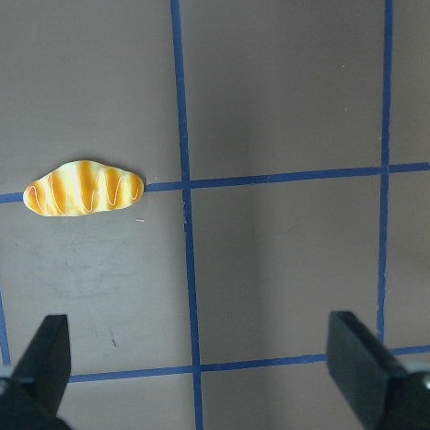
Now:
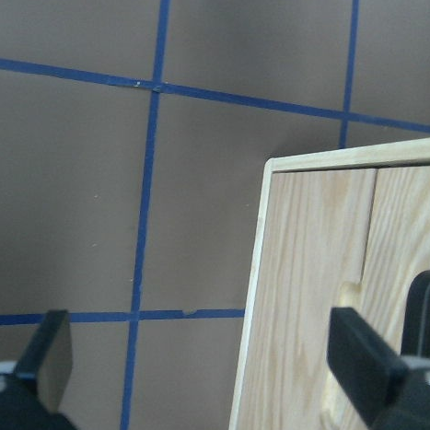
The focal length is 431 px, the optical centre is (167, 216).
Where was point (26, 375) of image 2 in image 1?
on the gripper
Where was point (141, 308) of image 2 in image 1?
[390, 163]
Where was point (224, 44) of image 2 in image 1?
out of view
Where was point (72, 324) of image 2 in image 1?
[332, 180]
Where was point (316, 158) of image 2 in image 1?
out of view
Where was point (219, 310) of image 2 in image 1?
out of view
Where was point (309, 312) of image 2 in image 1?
out of view
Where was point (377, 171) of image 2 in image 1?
out of view
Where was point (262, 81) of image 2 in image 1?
out of view
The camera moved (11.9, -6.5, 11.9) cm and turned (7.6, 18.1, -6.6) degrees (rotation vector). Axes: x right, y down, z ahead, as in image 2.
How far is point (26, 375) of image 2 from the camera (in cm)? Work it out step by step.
In image 1: it moves with the camera, so can't triangulate
Estimated depth ≈ 10.8 cm
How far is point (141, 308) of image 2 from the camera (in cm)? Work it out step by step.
In image 1: (390, 163)
Lens distortion: small
Corrected for the turn = (390, 163) rotated by (-7.6, -18.1, 6.6) degrees = (238, 239)
Shift in x = 238 − 141 = 97 px
Pixels from centre = 238 − 167 = 71 px
Depth = (focal length × move right − pixels from centre × move ahead) / shift = (431 × 11.9 − 71 × 11.9) / 97 = (5128.9 − 844.9) / 97 = 4284 / 97 = 44.2 cm
